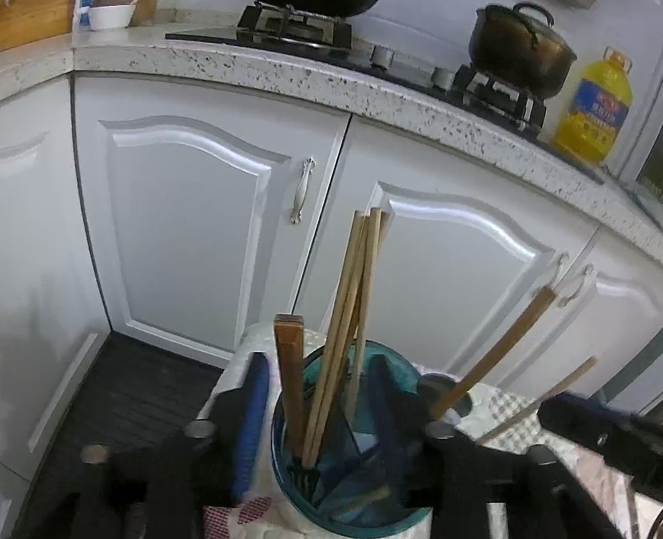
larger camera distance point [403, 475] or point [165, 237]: Point [165, 237]
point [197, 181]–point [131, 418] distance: 57.5 cm
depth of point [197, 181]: 50.1 cm
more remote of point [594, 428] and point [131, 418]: Point [131, 418]
